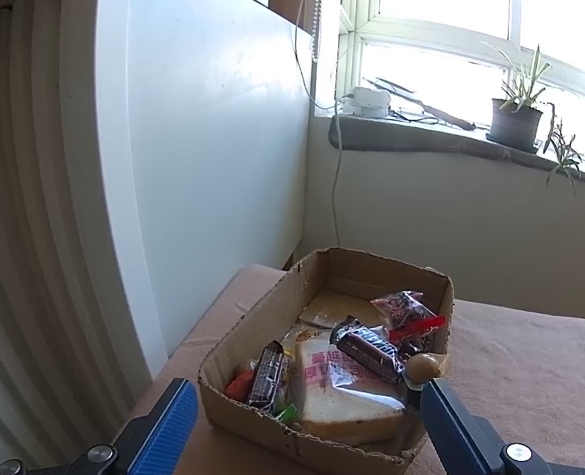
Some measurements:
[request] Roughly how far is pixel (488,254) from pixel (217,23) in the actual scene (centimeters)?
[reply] Straight line: 78.6 cm.
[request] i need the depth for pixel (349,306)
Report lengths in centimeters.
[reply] I'd estimate 41.4 cm.
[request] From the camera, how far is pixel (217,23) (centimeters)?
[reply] About 33.0 cm from the camera.
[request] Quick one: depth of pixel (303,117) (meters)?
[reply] It's roughly 0.763 m from the lens.
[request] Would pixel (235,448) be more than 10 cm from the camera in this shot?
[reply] yes
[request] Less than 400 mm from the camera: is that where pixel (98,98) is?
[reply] yes
